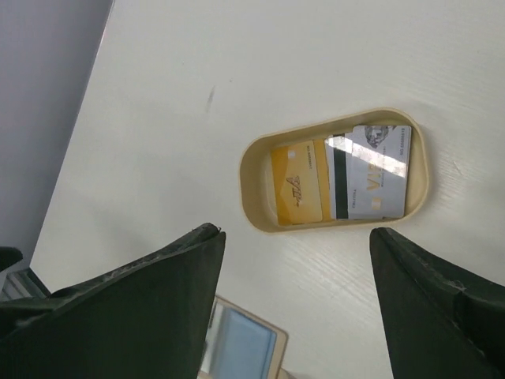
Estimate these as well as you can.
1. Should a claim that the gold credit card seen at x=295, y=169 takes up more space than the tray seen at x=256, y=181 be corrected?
yes
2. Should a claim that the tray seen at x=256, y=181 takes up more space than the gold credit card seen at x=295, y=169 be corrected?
no
